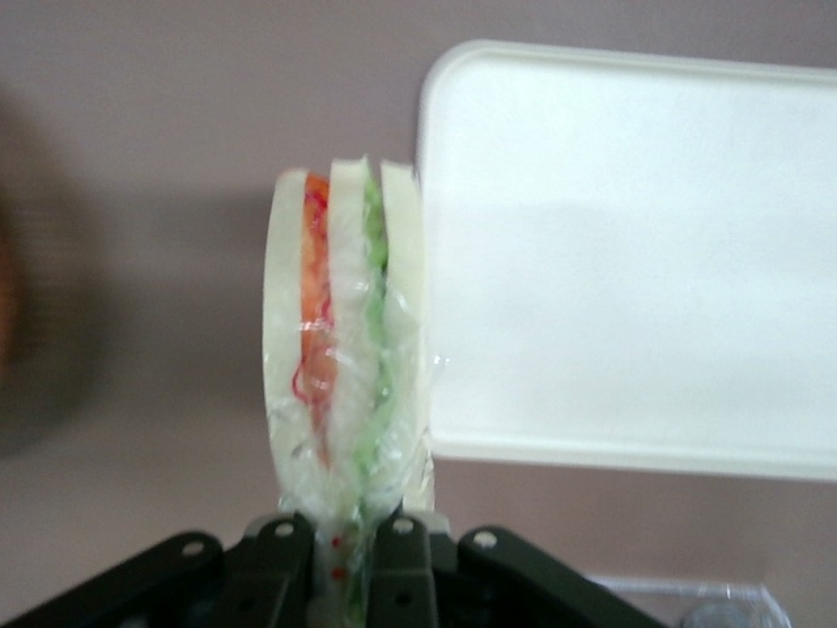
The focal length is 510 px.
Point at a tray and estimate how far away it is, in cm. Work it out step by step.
Position in the image: (628, 262)
Endpoints: (617, 467), (643, 57)
Apparent size = √((643 - 617)² + (467 - 57)²) = 411 px
Physical size ≈ 27.7 cm
Distance from the camera = focal length × physical size / apparent size = 510 × 27.7 / 411 = 34.4 cm
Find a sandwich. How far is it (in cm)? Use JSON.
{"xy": [347, 355], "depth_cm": 13.9}
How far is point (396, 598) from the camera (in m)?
0.085
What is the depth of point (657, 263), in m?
0.330
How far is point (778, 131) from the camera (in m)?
0.304
